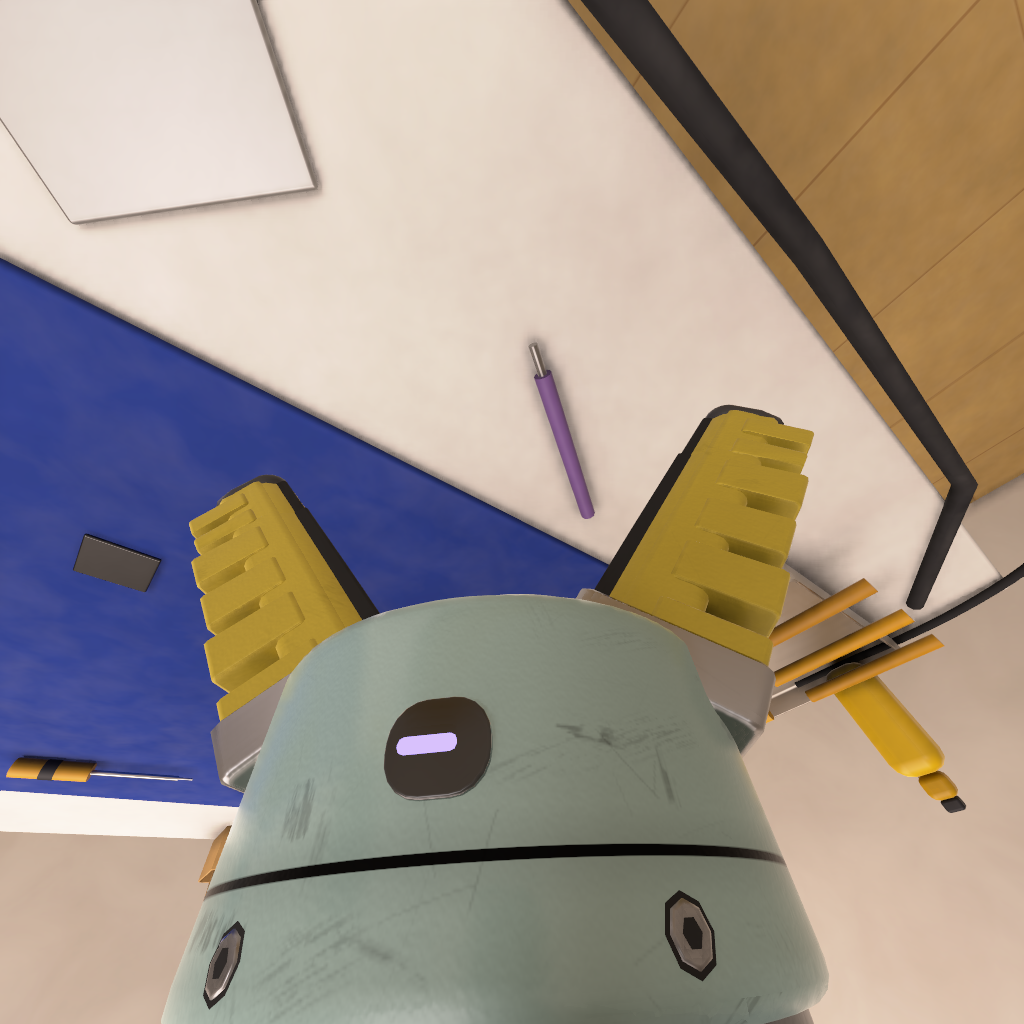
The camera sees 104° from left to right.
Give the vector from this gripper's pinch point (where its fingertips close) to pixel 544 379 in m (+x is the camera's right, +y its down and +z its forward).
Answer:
(0.026, -0.076, 0.133)

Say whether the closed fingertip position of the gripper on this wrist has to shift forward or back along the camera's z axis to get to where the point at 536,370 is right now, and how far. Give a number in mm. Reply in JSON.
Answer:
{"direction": "forward", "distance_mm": 135}

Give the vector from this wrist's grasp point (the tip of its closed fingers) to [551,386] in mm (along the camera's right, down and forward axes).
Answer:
(30, -73, 138)

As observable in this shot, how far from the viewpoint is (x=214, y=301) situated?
218 millimetres

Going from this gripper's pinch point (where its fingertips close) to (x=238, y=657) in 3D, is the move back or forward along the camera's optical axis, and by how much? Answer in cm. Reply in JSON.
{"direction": "back", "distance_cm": 5.2}

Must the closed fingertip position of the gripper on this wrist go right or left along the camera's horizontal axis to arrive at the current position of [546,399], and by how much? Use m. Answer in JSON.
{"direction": "right", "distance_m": 0.028}

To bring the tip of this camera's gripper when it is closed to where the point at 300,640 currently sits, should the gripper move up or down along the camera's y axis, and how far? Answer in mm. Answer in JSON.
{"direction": "down", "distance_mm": 30}

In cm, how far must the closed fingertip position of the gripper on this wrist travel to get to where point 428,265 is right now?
16.5

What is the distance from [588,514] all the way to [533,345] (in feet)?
0.477

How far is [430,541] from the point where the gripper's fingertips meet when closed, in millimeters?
233

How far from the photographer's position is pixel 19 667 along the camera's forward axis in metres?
0.400

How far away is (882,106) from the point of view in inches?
29.34

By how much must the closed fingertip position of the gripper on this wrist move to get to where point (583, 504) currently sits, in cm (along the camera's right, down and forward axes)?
(6.3, 0.2, 20.5)

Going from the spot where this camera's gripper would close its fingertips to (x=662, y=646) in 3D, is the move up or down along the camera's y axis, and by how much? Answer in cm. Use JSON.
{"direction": "down", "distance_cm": 2.5}

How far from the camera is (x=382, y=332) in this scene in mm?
236

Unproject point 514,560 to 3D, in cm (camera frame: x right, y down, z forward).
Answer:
(0.2, 4.5, 36.4)

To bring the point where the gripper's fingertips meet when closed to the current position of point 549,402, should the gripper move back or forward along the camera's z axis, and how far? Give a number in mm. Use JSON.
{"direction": "forward", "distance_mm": 144}

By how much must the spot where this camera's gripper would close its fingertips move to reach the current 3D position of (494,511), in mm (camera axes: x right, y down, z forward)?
(-9, 8, 207)
